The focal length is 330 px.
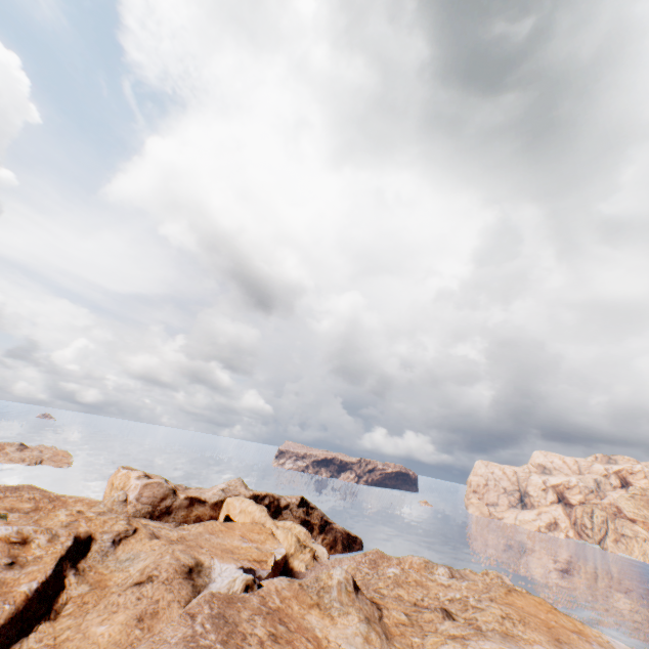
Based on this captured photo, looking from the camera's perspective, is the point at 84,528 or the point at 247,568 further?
the point at 84,528

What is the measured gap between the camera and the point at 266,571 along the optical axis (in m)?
30.2

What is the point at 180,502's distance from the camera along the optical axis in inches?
2092

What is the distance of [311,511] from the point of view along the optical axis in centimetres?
7067

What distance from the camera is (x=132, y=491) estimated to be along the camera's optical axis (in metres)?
51.2

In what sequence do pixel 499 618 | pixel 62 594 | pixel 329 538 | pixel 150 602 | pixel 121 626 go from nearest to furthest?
pixel 121 626 < pixel 150 602 < pixel 62 594 < pixel 499 618 < pixel 329 538

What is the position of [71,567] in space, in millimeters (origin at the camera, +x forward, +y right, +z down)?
(24378, -19006, 18512)

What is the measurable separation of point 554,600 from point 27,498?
96.5m

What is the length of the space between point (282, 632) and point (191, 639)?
19.8 feet

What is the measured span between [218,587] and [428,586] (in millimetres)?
22786

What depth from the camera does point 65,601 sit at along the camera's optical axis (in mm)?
21734

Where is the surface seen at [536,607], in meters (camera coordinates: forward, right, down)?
(28.92, 18.94, 25.55)

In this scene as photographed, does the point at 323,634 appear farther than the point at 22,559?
No

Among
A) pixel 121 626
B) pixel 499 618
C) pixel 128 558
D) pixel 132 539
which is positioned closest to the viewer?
pixel 121 626

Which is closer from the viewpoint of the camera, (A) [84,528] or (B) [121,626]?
(B) [121,626]

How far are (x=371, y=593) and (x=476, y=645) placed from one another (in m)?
11.8

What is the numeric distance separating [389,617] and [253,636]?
12639 mm

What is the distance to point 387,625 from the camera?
24048 millimetres

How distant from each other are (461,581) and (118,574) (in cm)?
3267

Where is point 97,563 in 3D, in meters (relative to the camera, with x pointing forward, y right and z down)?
(27.03, -18.86, 20.18)

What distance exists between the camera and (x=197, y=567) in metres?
24.9

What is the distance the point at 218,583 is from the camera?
23852 millimetres

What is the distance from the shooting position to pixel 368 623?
22.9 m
